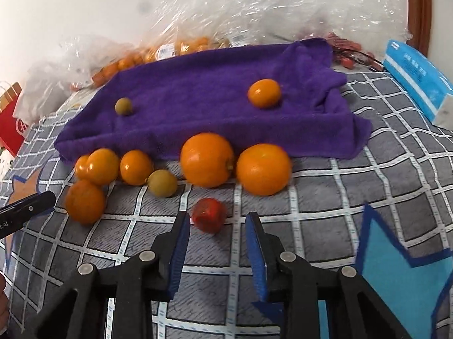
Q: Which object is larger in real-world size, the small orange at (264,93) or the small red fruit at (209,214)?
A: small orange
Q: The small green fruit at (123,106) is the goal; which way does the small red fruit at (209,214) move relative to the camera: farther or closer?
A: farther
Q: Quick one: in the image, is the small green fruit at (123,106) down or up from the small red fruit at (209,214)?
A: up
Q: Which way, up or down in the image, would the small red fruit at (209,214) have to slide to end up at the small orange at (264,93)?
A: up
Q: For moving the small red fruit at (209,214) to the purple towel at (213,99), state the direction in the image: up or down.
A: up
